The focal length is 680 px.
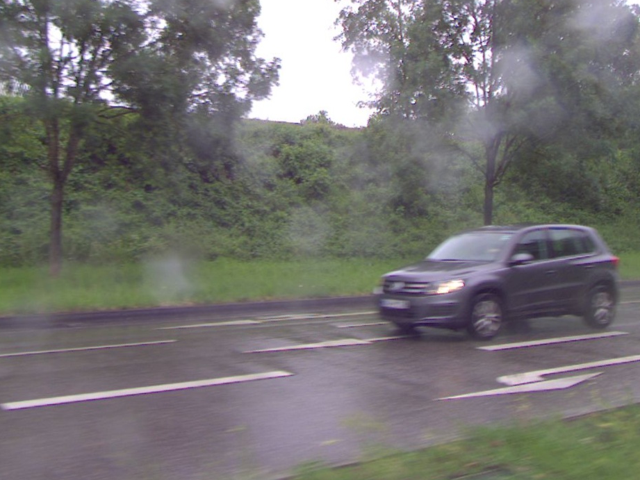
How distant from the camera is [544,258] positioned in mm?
10655

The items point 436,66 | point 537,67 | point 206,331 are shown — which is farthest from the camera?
point 436,66

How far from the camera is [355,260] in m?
20.8

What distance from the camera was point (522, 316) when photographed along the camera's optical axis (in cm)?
1030

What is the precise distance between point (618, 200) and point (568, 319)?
1193 inches

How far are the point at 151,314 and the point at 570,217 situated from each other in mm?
26820

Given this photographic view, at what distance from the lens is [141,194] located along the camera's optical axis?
75.9 ft

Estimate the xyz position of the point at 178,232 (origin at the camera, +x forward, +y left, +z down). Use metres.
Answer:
(21.35, 4.48, -0.23)

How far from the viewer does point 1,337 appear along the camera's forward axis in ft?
37.6

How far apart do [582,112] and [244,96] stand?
11276 mm

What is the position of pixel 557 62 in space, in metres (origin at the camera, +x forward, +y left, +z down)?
(19.63, -6.58, -4.79)

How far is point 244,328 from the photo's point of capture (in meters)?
14.5

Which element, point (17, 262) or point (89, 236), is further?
point (89, 236)

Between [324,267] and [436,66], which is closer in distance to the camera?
[324,267]

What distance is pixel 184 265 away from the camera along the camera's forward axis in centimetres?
1840

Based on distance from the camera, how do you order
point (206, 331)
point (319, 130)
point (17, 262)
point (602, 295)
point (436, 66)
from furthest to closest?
point (319, 130)
point (436, 66)
point (17, 262)
point (206, 331)
point (602, 295)

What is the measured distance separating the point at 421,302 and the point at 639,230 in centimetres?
2829

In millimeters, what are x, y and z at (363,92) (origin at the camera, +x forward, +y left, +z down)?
(31454, -1914, -6502)

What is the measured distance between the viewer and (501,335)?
31.0ft

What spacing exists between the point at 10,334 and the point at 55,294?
112 cm

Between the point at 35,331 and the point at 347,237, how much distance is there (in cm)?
1419

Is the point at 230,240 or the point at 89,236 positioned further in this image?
the point at 230,240

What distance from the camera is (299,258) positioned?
20033 mm
